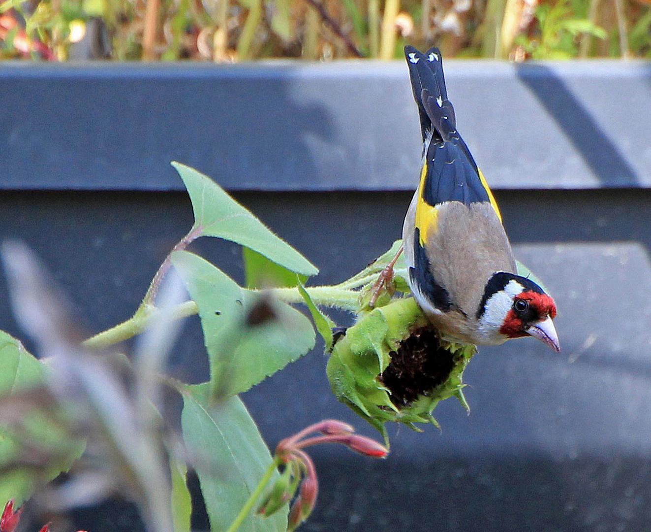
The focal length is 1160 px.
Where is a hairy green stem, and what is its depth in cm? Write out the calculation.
Location: (191, 310)
Edges: (83, 343), (356, 292)
Apparent size = sqrt((356 - 83)^2 + (343 - 292)^2) = 278 px
True size ≈ 9.0 cm
Depth = focal length * true size / apparent size = 1160 * 9.0 / 278 = 37.6 cm
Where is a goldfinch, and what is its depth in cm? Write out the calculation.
Location: (462, 234)
Edges: (407, 46), (496, 344)
Apparent size = sqrt((496 - 407)^2 + (344 - 46)^2) = 311 px
True size ≈ 13.4 cm
Depth = focal length * true size / apparent size = 1160 * 13.4 / 311 = 50.0 cm
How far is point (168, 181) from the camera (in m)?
0.56
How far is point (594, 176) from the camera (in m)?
0.57
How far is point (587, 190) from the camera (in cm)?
58.9
